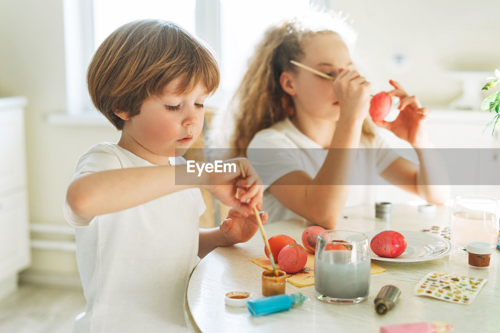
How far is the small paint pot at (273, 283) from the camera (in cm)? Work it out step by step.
Edge pixels: (273, 270), (273, 295)
Actual size ≈ 3.8 cm
Apparent size = 295 - 270 = 25 px
Focal length ≈ 470 px
Depth = focal length * actual size / apparent size = 470 * 3.8 / 25 = 71.4 cm
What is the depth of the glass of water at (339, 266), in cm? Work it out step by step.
Edge pixels: (342, 230), (342, 303)
Actual size ≈ 10.7 cm
Apparent size = 303 - 230 = 73 px
Depth = focal length * actual size / apparent size = 470 * 10.7 / 73 = 68.9 cm
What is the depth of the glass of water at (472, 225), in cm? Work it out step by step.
Edge pixels: (465, 195), (465, 250)
Actual size ≈ 11.1 cm
Apparent size = 250 - 195 = 55 px
Depth = focal length * actual size / apparent size = 470 * 11.1 / 55 = 94.9 cm
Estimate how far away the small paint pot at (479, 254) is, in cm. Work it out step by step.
Edge pixels: (479, 241), (479, 267)
Actual size ≈ 4.6 cm
Apparent size = 267 - 241 = 26 px
Depth = focal length * actual size / apparent size = 470 * 4.6 / 26 = 83.2 cm
